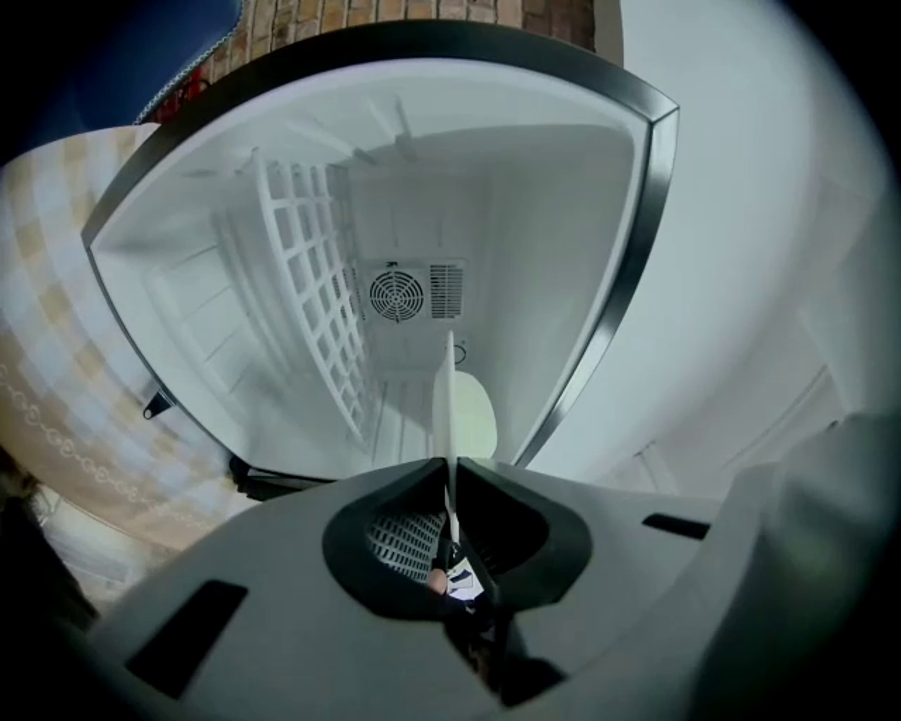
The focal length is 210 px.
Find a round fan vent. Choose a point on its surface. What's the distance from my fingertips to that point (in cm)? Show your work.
Where the fingertips would meet: pixel (465, 455), depth ~ 11.0 cm
Round fan vent: pixel (396, 293), depth ~ 29.9 cm
Forward = object depth - fingertip depth = 29.9 - 11.0 = 18.9 cm
Right of the fingertips ~ -8.8 cm
Down from the fingertips ~ -14.7 cm
Distance = sqrt(forward**2 + right**2 + down**2) = sqrt(18.9**2 + (-8.8)**2 + (-14.7)**2) = 25.5 cm
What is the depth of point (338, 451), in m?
0.29
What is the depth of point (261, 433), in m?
0.29
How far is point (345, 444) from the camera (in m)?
0.30
